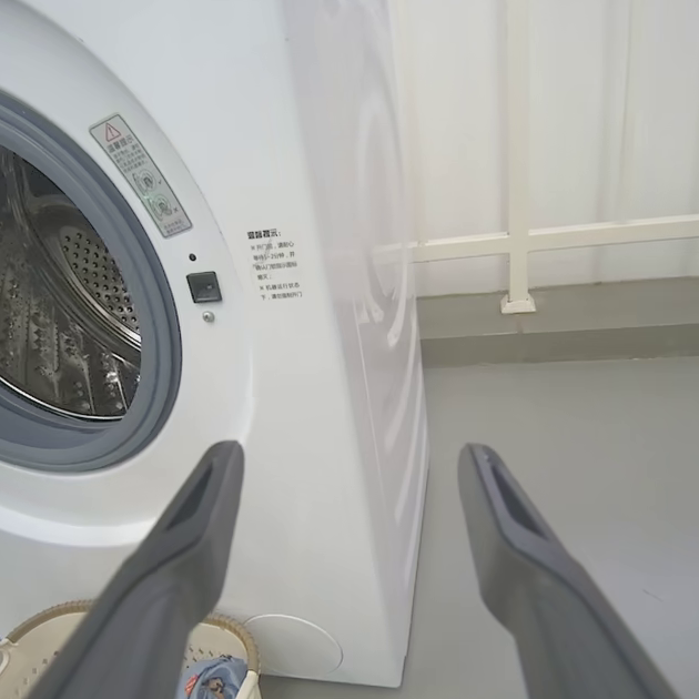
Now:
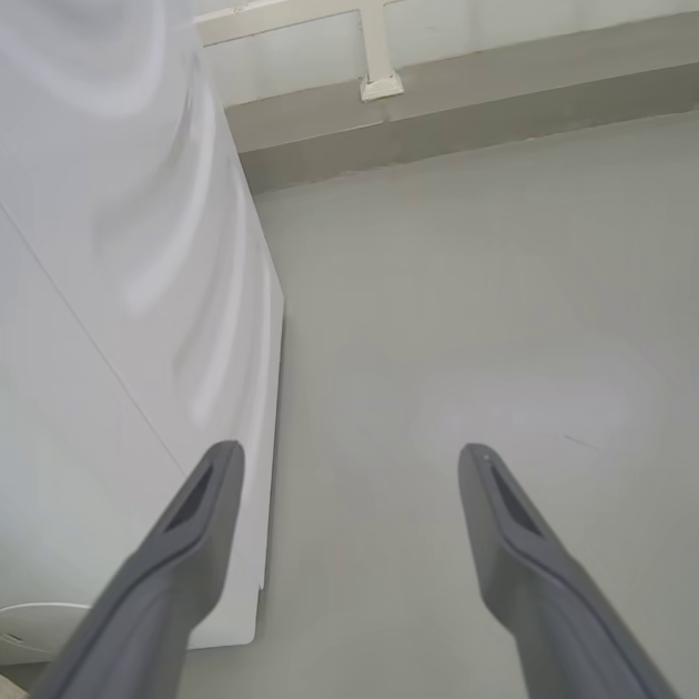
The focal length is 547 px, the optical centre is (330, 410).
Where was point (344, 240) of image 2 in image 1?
[479, 414]
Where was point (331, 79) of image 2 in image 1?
[476, 290]
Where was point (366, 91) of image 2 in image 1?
[506, 307]
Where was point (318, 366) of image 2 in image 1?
[453, 506]
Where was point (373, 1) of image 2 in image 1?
[521, 248]
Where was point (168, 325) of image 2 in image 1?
[394, 452]
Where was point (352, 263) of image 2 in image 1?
[484, 433]
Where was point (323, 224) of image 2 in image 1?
[462, 400]
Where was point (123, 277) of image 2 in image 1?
[386, 421]
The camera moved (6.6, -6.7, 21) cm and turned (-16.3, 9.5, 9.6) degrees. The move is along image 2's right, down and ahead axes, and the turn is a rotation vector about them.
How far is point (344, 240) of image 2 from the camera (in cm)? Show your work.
Same point in image 1: (479, 414)
Lens distortion: small
Corrected for the turn = (479, 414) rotated by (16.3, -9.5, -9.6) degrees = (375, 239)
Disparity in x = 375 − 344 = 31 px
Pixels from centre = 375 − 330 = 45 px
Depth = (focal length × move right − pixels from centre × move ahead) / disparity = (547 × 6.6 − 45 × 21) / 31 = (3610.2 − 945) / 31 = 2665.2 / 31 = 86.0 cm
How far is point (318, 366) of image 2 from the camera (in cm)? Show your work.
Same point in image 1: (453, 506)
Lens distortion: small
Corrected for the turn = (453, 506) rotated by (16.3, -9.5, -9.6) degrees = (361, 335)
Disparity in x = 361 − 318 = 43 px
Pixels from centre = 361 − 330 = 31 px
Depth = (focal length × move right − pixels from centre × move ahead) / disparity = (547 × 6.6 − 31 × 21) / 43 = (3610.2 − 651) / 43 = 2959.2 / 43 = 68.8 cm
